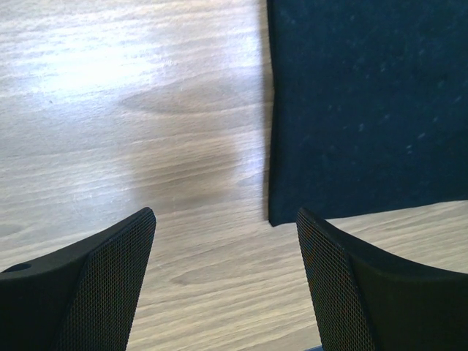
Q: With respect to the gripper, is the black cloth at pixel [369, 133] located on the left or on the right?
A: right
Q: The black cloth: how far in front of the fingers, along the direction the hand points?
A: 8.0 cm
